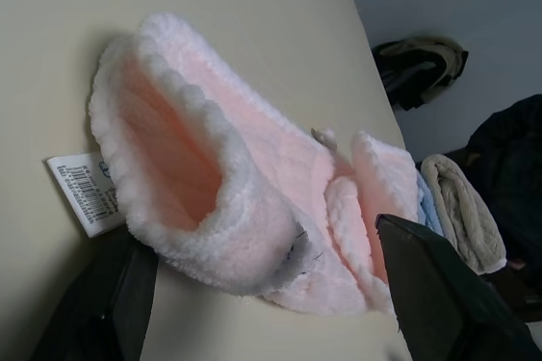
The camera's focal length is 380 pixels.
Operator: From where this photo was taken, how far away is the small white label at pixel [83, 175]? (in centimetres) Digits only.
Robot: 11.3
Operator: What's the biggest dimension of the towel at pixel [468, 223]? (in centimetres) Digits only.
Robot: 16.7
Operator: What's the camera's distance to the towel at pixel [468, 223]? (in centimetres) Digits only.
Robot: 49.8
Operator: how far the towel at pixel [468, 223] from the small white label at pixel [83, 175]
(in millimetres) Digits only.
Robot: 526
